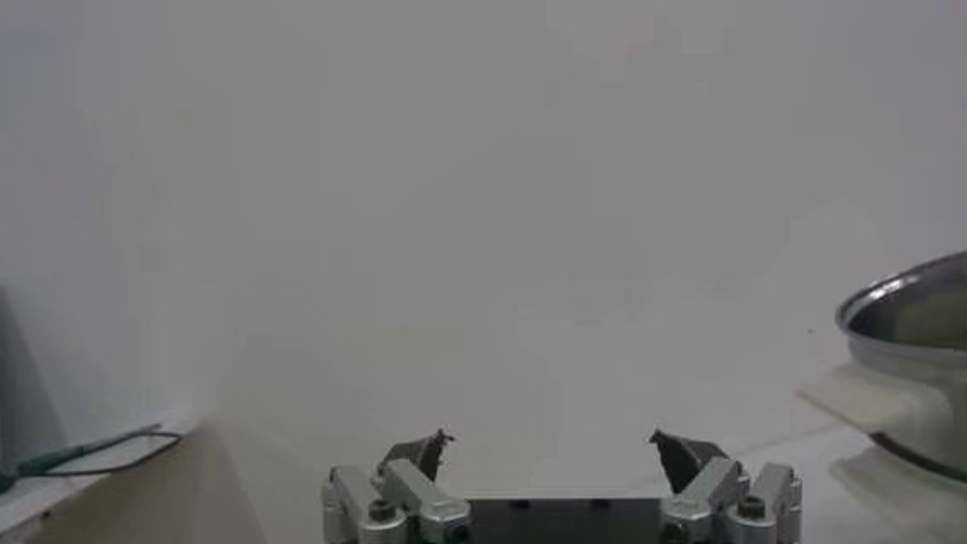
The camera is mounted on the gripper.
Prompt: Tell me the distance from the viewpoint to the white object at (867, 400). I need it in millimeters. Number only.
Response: 312

